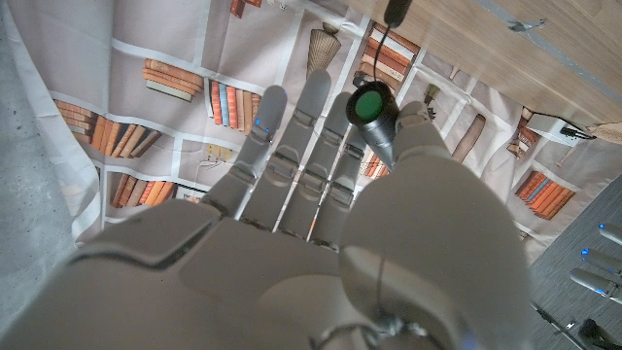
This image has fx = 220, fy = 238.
[request] Camera distance of the spot at column 166, row 135? No need to be exact. Spell it out.
[reply] twenty-two inches
[request] From the spot at column 162, row 78, how far is the spot at column 335, row 34? No need to be exact. Spell it out.
[reply] seventeen inches
[request] nearer the camera? the spot at column 175, row 181 or the spot at column 162, row 78
[reply] the spot at column 162, row 78
[request] How distant is the spot at column 175, row 181 from the spot at column 128, row 167? No need to be exact. Spell it out.
[reply] five inches
[request] What's the depth to the spot at column 128, row 167? No need to be exact. Spell it out.
[reply] twenty-three inches
[request] The spot at column 549, row 266 vs the spot at column 94, row 52: is the first one nearer the camera? Return a boolean.
[reply] false
[request] I'd like the distance from the camera to the spot at column 335, row 34. No need to be exact. Spell it out.
[reply] twenty inches
